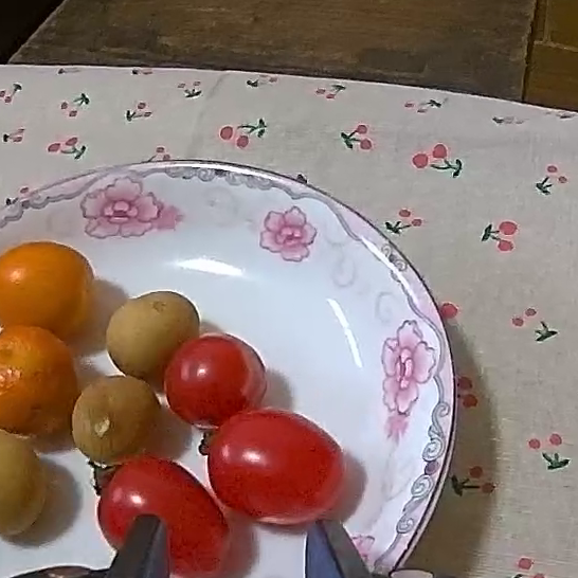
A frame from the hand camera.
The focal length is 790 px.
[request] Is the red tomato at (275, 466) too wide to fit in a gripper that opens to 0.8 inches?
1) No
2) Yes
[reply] 2
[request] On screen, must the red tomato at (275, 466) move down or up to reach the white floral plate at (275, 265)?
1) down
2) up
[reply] 2
